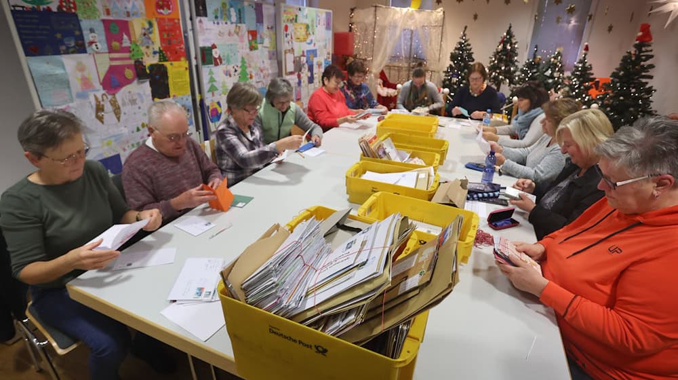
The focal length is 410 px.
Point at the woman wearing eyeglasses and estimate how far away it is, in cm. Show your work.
Position in the image: (571, 177)
Edges: (537, 238), (599, 110)
Size in the image = sqrt((599 - 537)^2 + (238 - 110)^2) = 142 px
Physical size ≈ 51.7 cm
Depth = focal length * physical size / size in the image = 410 * 51.7 / 142 = 149.3 cm
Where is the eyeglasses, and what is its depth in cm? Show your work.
Position in the image: (622, 182)
Edges: (600, 176), (661, 174)
Size in the image = sqrt((661 - 600)^2 + (176 - 174)^2) = 61 px
Physical size ≈ 15.9 cm
Depth = focal length * physical size / size in the image = 410 * 15.9 / 61 = 106.9 cm
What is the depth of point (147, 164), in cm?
151.7
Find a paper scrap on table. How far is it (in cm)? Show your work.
Position in the image: (144, 258)
Edges: (113, 263), (175, 254)
Size in the image = sqrt((175 - 113)^2 + (263 - 254)^2) = 63 px
Physical size ≈ 19.0 cm
Depth = focal length * physical size / size in the image = 410 * 19.0 / 63 = 123.7 cm
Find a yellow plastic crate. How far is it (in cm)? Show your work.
Position in the image: (424, 215)
Edges: (369, 199), (476, 231)
Size in the image = sqrt((476 - 369)^2 + (231 - 199)^2) = 112 px
Physical size ≈ 37.0 cm
Depth = focal length * physical size / size in the image = 410 * 37.0 / 112 = 135.4 cm
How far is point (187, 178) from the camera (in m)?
1.647
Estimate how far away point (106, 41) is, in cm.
207.7
